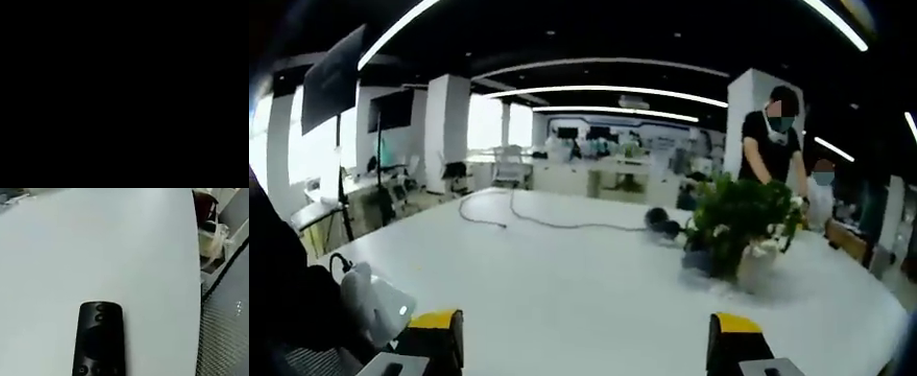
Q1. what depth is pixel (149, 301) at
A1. Approximately 0.202 m.

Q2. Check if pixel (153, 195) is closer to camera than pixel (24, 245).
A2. No

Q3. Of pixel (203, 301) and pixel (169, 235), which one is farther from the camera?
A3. Pixel (169, 235) is deeper.

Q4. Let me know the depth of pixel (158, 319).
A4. Close to 0.185 m.

